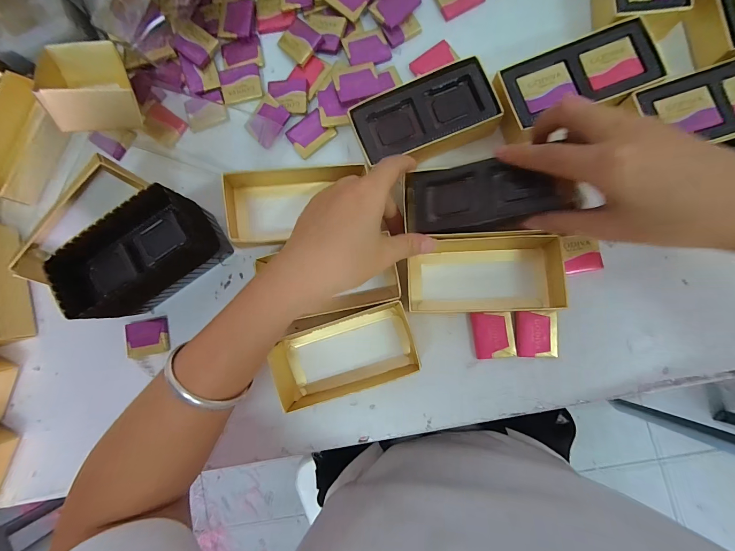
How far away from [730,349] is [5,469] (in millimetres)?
648

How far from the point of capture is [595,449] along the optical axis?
3.035 ft

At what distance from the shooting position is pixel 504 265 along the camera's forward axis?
26.9 centimetres

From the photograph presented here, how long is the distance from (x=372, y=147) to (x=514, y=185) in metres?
0.118

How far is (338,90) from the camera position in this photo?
283mm

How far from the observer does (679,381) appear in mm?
251

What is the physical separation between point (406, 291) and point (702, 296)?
235mm

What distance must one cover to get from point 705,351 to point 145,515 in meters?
0.418

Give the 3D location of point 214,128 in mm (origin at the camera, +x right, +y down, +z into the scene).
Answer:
(-150, -144, 309)

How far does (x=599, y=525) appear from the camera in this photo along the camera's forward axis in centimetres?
19.2

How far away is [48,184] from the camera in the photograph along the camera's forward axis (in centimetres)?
32.4

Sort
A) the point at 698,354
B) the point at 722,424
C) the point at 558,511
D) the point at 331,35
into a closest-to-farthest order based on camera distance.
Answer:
the point at 558,511
the point at 698,354
the point at 331,35
the point at 722,424

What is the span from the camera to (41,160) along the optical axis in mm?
312

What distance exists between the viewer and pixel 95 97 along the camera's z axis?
258 millimetres

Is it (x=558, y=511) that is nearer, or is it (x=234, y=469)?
(x=558, y=511)

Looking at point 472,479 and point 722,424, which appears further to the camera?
point 722,424

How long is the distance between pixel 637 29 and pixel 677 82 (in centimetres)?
5.1

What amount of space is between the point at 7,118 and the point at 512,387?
547 millimetres

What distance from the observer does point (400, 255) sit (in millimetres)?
228

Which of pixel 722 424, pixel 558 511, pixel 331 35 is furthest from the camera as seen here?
pixel 722 424

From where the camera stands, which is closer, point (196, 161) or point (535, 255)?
point (535, 255)

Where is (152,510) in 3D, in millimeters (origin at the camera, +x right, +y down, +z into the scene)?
(-139, 152, 204)

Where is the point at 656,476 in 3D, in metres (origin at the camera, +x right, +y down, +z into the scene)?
(0.773, 0.540, 0.846)
